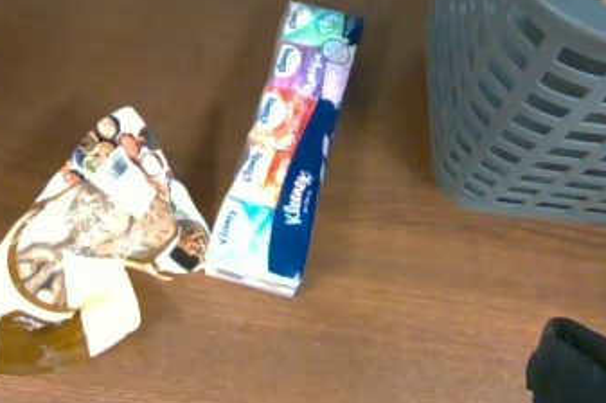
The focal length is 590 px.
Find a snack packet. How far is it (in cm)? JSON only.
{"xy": [40, 310], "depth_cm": 42.5}
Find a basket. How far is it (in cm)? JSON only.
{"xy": [603, 168], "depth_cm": 38.3}
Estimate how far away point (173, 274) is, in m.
0.479
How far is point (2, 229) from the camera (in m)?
0.501
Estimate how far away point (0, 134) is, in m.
0.549
